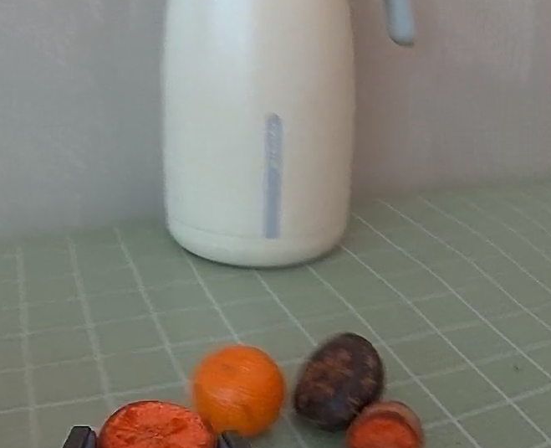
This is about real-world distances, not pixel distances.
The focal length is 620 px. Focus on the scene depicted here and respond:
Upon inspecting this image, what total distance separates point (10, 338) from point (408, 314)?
0.230 meters

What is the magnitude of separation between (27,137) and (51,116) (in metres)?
0.025

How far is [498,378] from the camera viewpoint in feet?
1.005

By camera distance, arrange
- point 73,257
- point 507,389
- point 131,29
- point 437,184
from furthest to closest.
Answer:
point 437,184 → point 131,29 → point 73,257 → point 507,389

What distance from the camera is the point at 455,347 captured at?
33.2 centimetres

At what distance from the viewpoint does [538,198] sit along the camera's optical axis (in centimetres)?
56.9

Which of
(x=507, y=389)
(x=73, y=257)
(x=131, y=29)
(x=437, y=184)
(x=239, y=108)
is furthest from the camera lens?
(x=437, y=184)

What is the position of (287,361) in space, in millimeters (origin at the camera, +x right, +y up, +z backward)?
(7, -70, -314)

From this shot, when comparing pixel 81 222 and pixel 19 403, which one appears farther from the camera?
pixel 81 222

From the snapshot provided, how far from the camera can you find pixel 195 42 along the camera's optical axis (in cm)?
36.8

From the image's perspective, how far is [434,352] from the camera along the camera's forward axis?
327 millimetres

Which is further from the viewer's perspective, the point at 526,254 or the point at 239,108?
the point at 526,254

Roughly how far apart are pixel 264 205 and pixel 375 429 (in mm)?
187

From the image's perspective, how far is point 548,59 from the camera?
1.974 feet

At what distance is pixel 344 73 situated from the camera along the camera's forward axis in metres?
0.398

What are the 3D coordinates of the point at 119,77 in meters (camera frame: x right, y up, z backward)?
(-0.116, 0.114, -0.460)

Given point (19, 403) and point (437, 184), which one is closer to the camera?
point (19, 403)

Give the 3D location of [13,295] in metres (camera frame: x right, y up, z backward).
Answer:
(-0.161, -0.043, -0.361)

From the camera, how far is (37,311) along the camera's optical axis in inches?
13.62

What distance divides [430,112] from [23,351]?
0.417 metres

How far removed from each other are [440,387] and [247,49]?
8.57 inches

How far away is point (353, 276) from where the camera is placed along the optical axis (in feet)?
1.323

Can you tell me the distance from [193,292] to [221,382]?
5.35 inches
